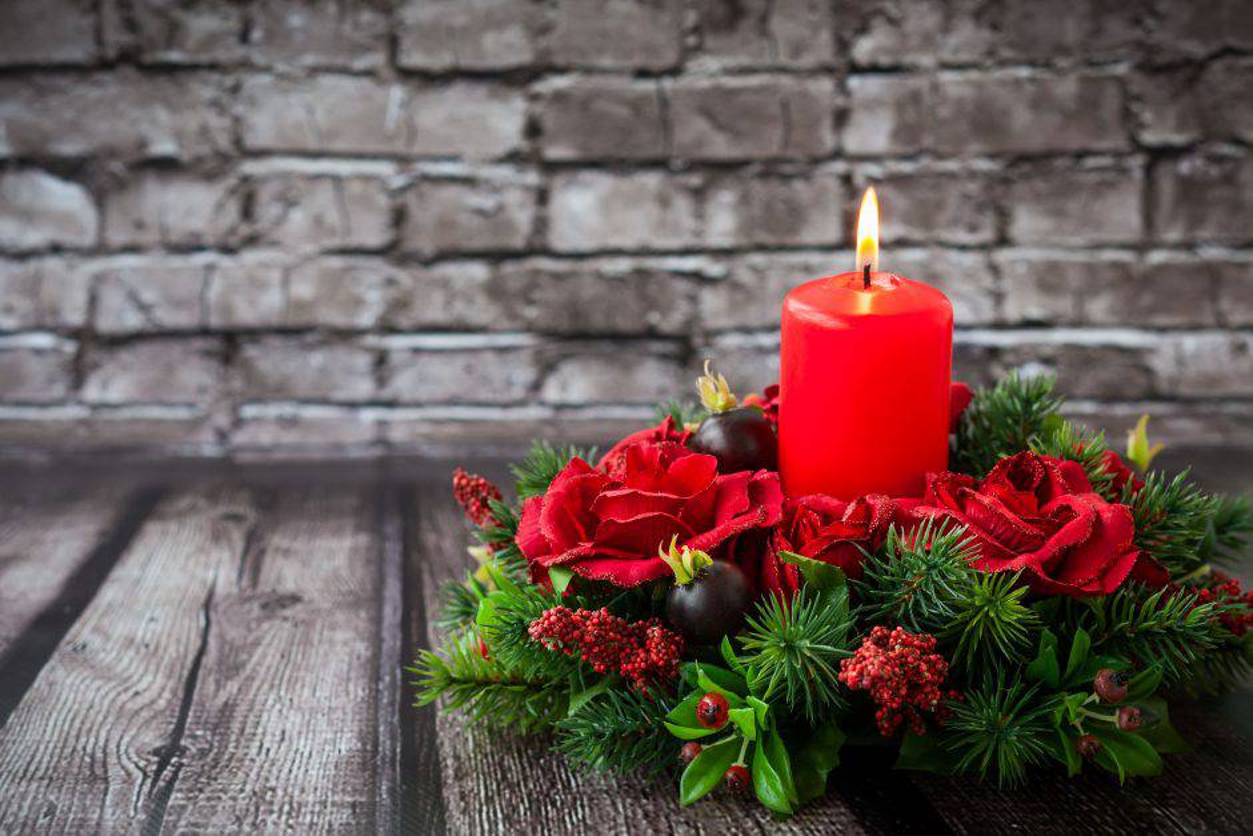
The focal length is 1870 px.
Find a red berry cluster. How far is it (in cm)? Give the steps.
Location: (612, 643)
Edges: (532, 622), (679, 663)
Span in the image = sqrt((679 - 532)^2 + (663 - 622)^2) = 153 px
Actual span: about 5.5 cm
Depth = focal length * actual span / span in the image = 1870 * 5.5 / 153 = 67.2 cm
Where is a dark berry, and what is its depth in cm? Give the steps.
Location: (737, 440)
Edges: (696, 432), (777, 448)
Span in the image = sqrt((777 - 696)^2 + (448 - 432)^2) = 83 px
Actual span: about 3.3 cm
Depth = focal length * actual span / span in the image = 1870 * 3.3 / 83 = 74.3 cm
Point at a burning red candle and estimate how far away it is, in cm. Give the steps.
Location: (864, 380)
Edges: (853, 498), (872, 188)
Span in the image = sqrt((872 - 853)^2 + (498 - 188)^2) = 311 px
Actual span: about 11.6 cm
Depth = focal length * actual span / span in the image = 1870 * 11.6 / 311 = 69.7 cm
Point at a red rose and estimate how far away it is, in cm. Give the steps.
Location: (643, 514)
Edges: (517, 535), (781, 490)
Span in the image = sqrt((781 - 517)^2 + (535 - 490)^2) = 268 px
Actual span: about 9.9 cm
Depth = focal length * actual span / span in the image = 1870 * 9.9 / 268 = 69.1 cm
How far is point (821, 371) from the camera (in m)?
0.695
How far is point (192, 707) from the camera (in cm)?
76.1
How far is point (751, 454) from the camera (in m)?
0.731
